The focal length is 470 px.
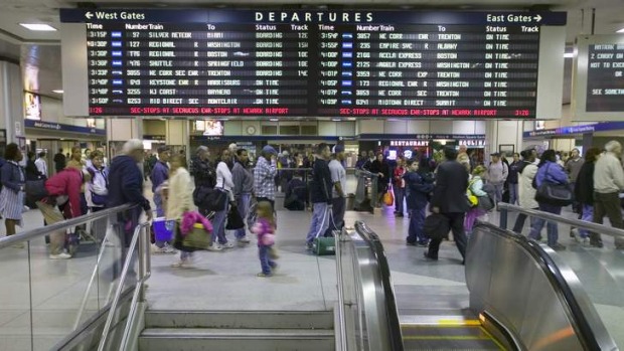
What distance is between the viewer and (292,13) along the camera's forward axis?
600 cm

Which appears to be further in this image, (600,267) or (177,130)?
(177,130)

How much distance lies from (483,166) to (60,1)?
6.86 meters

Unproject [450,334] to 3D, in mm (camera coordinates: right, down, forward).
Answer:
(1292, 1484, 4410)

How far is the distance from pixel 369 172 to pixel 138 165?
7.62 metres

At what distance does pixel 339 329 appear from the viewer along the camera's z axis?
4336 mm

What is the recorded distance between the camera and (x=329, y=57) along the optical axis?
19.9 ft

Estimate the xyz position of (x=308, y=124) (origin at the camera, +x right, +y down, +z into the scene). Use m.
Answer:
(-0.22, -3.20, 29.48)

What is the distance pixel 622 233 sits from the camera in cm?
299

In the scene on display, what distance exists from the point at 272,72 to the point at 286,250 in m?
2.81

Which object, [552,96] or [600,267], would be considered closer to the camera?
[600,267]

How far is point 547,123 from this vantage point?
76.9 ft

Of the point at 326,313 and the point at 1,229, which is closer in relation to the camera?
the point at 326,313

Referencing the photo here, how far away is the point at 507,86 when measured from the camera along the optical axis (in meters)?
6.14

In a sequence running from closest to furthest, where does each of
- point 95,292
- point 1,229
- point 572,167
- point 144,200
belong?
point 95,292
point 144,200
point 1,229
point 572,167

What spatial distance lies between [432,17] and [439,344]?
158 inches

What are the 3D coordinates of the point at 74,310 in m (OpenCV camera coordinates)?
(-2.05, 1.17, 4.09)

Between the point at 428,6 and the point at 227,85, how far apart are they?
2.83 m

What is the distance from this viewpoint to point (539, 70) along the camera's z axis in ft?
20.1

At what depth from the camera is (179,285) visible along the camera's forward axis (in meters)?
5.54

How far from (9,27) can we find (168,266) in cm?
455

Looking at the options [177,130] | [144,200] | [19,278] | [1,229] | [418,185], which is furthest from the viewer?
[177,130]

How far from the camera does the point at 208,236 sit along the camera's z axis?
236 inches
